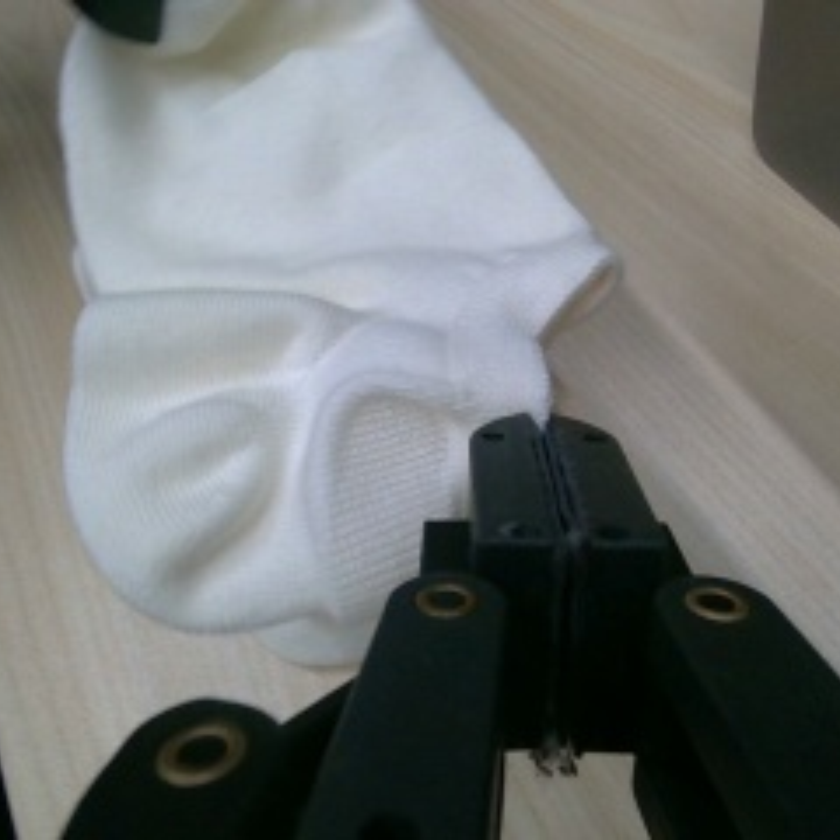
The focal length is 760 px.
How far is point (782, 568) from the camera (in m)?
0.139
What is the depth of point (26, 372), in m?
0.199
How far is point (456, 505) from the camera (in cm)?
9.7
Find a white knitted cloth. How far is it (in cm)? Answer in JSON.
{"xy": [341, 253], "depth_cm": 12.2}
